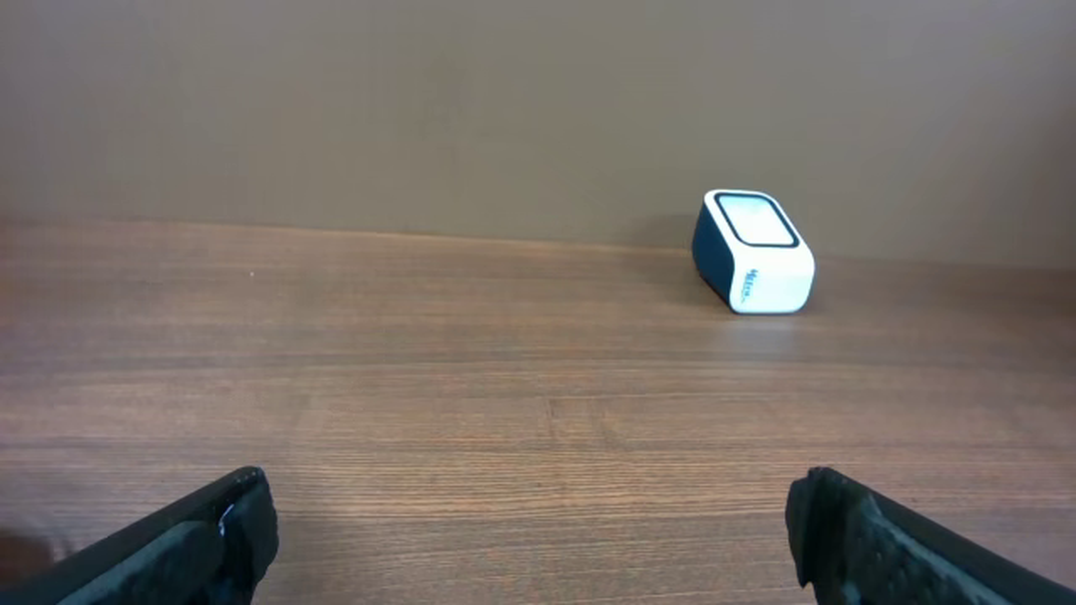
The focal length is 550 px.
In this image, is the scanner at (x=755, y=252) narrower than 5 cm? Write 1 for yes and 0 for no.
Answer:
0
How far is the scanner at (x=755, y=252) from me, looking through this camera? [cm]
Answer:
approximately 52 cm
